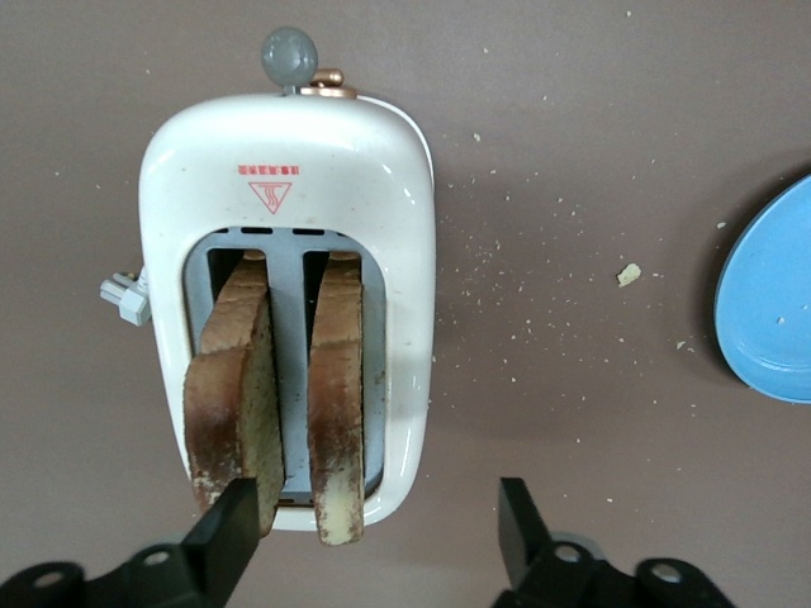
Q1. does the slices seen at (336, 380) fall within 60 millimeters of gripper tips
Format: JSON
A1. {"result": true}

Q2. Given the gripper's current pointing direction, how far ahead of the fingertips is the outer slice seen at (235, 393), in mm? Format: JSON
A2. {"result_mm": 12}

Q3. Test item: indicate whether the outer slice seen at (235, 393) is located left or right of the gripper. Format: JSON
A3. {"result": "left"}

